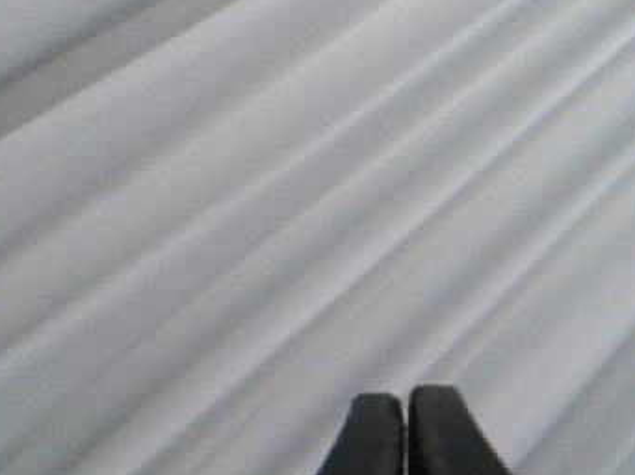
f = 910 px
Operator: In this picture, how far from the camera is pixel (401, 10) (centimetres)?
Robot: Depth: 104.1 cm.
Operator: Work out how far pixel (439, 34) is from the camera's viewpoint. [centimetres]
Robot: I'd estimate 105.8 cm.
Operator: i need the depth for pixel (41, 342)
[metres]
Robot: 0.795 m from the camera.
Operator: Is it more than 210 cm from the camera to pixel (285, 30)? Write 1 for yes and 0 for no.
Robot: 0
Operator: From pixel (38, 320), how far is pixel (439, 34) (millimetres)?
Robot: The distance is about 547 mm.
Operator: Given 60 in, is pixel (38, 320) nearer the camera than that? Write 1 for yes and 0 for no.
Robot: 1
